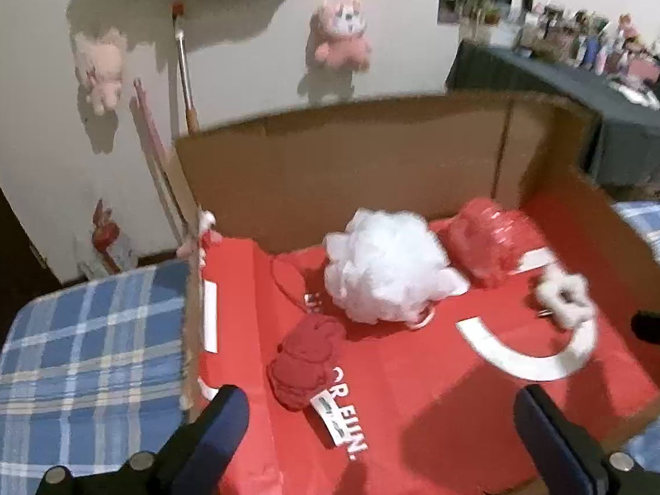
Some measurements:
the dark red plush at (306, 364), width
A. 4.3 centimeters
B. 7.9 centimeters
A
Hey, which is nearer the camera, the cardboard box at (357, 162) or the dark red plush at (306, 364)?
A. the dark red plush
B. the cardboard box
A
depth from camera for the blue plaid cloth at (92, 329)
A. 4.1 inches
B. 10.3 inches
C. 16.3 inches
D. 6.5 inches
B
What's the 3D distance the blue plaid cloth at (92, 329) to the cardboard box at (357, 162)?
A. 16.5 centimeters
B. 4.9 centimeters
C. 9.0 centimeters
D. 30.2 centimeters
D
